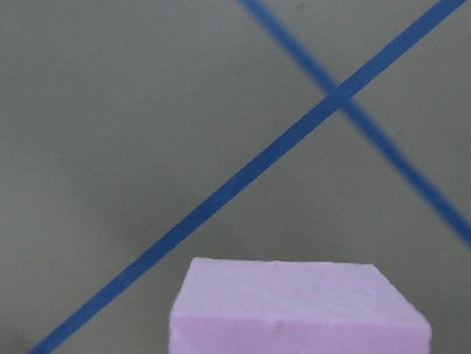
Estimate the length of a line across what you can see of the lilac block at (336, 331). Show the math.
Actual span: about 5.6 cm
Edges: (171, 331), (430, 331)
Span in the image = 430 - 171 = 259 px
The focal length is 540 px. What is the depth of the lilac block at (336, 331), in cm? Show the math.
Distance from the camera = focal length * actual span / span in the image = 540 * 5.6 / 259 = 11.7 cm
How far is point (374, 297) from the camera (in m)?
0.132
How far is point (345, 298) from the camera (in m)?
0.132
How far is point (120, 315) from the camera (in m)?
0.336
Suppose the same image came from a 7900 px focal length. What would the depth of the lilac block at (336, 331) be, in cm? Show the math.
Distance from the camera = focal length * actual span / span in the image = 7900 * 5.6 / 259 = 170.8 cm
